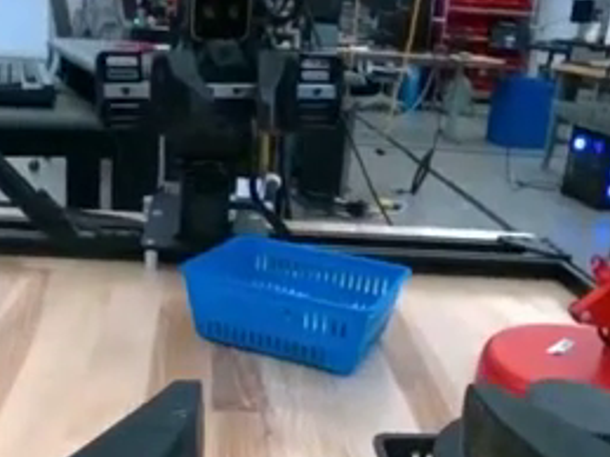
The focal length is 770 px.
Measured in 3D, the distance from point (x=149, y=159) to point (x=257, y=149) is 535 mm.
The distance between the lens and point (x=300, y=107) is 588 mm.
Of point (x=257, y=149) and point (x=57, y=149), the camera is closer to point (x=257, y=149).
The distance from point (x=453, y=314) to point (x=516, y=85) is 4415 mm.
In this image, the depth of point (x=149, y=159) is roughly 1222 mm.
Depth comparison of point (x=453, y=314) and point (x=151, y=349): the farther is point (x=453, y=314).
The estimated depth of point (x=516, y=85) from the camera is 4846 mm.
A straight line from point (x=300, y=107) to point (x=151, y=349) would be 214 mm long.
